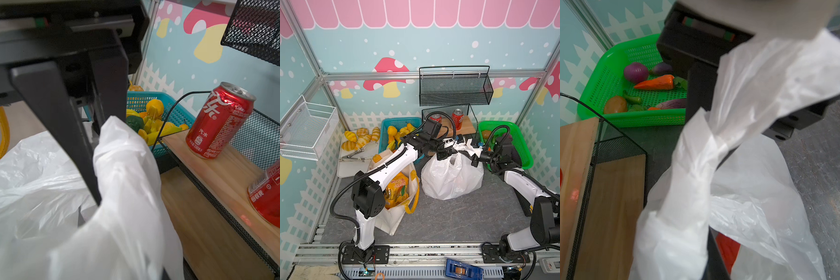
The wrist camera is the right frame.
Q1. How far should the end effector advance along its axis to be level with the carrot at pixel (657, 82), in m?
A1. About 0.438 meters along the axis.

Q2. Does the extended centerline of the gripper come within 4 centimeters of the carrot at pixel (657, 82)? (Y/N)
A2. N

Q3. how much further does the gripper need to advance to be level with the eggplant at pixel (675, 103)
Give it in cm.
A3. The eggplant at pixel (675, 103): 35.4 centimeters.

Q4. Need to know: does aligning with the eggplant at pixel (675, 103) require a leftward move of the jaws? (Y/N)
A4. Y

